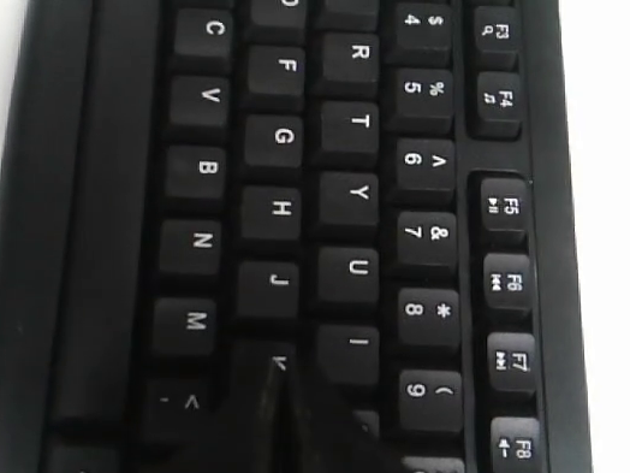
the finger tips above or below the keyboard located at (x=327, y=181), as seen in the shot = below
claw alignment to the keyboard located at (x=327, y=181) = 1.2 cm to the right, then 4.1 cm up
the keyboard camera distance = 14.8 cm
